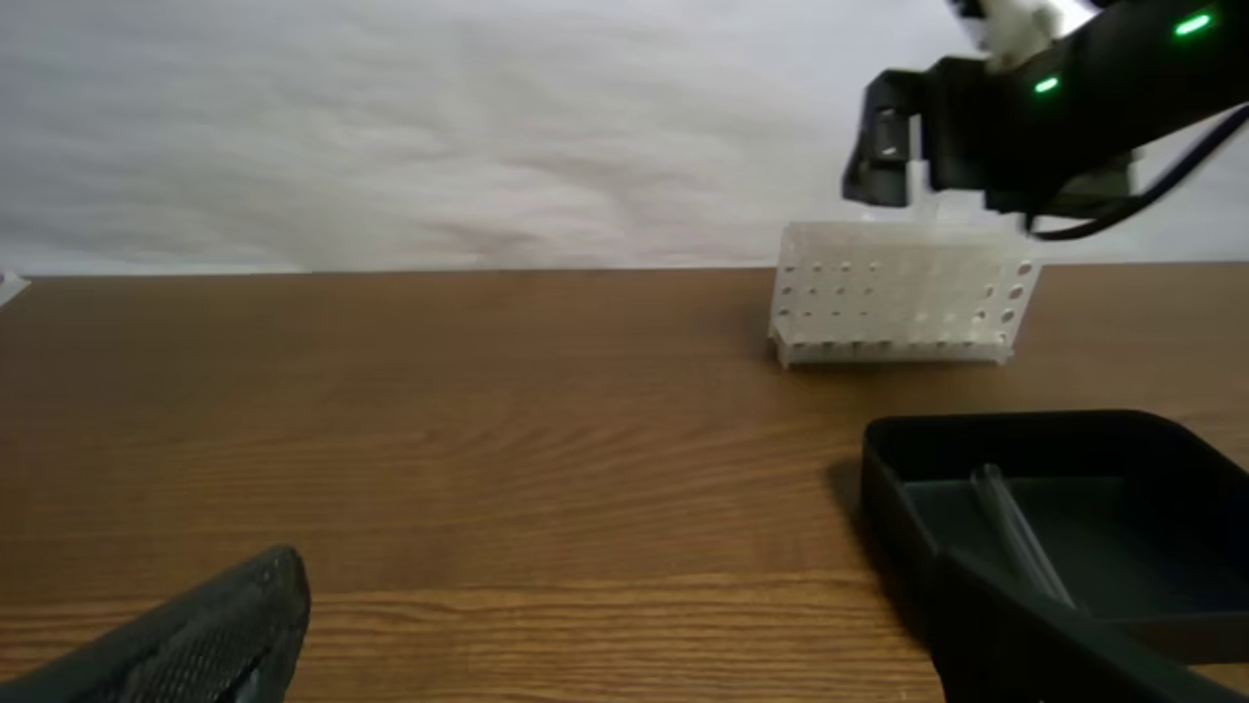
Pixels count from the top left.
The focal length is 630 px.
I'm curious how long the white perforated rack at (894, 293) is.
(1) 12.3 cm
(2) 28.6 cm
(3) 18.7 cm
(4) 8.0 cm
3

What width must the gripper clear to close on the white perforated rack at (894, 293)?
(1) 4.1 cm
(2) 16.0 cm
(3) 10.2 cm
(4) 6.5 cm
3

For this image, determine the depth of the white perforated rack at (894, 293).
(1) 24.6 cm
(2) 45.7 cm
2

